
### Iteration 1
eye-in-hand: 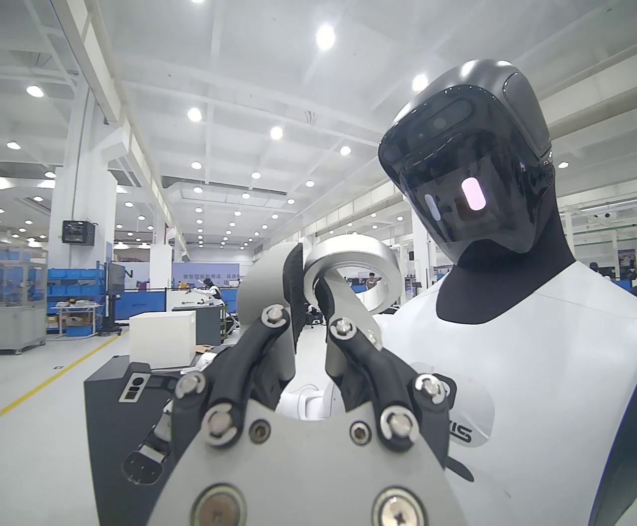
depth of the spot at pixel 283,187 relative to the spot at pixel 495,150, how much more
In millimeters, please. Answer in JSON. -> {"estimate_mm": 7296}
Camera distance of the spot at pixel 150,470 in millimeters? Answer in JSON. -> {"estimate_mm": 345}
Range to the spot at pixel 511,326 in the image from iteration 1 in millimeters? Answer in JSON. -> {"estimate_mm": 226}

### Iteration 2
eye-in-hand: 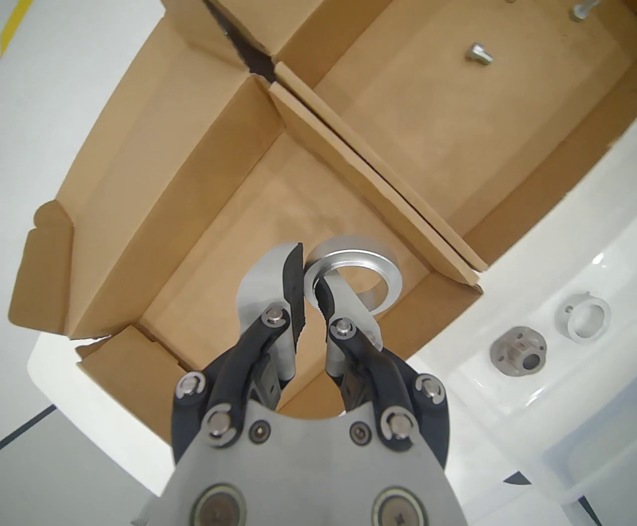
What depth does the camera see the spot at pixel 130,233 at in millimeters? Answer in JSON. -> {"estimate_mm": 202}
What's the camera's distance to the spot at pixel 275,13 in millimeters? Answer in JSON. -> {"estimate_mm": 156}
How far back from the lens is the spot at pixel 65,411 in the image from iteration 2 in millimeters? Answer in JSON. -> {"estimate_mm": 336}
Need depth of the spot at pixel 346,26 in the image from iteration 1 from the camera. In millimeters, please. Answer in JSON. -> {"estimate_mm": 3085}
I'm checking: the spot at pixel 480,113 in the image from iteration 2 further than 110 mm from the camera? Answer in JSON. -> {"estimate": true}
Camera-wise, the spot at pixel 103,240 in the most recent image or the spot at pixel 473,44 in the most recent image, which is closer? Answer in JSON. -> {"estimate": "spot at pixel 473,44 in the most recent image"}
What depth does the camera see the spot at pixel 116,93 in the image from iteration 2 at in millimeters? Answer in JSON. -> {"estimate_mm": 299}
